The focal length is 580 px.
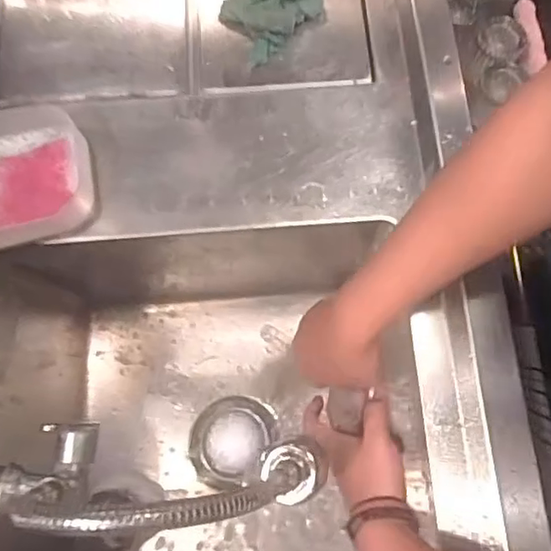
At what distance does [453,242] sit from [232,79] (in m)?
0.319

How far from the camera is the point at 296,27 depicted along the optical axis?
59.5 cm

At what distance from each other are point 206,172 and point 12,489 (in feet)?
0.996

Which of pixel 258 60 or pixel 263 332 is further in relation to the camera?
pixel 263 332

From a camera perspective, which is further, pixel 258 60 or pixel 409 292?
pixel 258 60

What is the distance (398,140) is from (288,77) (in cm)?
13.3

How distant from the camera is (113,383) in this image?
827mm

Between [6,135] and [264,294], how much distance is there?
400 mm

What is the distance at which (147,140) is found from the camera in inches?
23.01

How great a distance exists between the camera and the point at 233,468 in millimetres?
810

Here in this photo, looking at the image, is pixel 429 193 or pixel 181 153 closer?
pixel 429 193

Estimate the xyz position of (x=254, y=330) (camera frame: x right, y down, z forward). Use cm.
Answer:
(-2.9, 7.6, 84.0)

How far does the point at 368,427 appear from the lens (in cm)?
53.5

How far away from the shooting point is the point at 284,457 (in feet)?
1.490

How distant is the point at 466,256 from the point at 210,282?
0.442 meters

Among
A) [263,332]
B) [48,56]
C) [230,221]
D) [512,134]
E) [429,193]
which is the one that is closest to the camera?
[512,134]

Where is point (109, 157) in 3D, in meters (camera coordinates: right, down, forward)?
(-0.168, -0.120, 0.585)

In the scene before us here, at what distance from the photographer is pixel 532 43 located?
0.820m

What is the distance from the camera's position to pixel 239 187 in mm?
556

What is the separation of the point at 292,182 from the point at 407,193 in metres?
0.112

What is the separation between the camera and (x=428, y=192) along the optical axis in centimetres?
40.9

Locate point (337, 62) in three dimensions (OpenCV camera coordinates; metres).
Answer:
(0.066, -0.224, 0.586)

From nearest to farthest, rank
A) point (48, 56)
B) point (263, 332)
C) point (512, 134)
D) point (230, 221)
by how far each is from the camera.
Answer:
point (512, 134), point (230, 221), point (48, 56), point (263, 332)
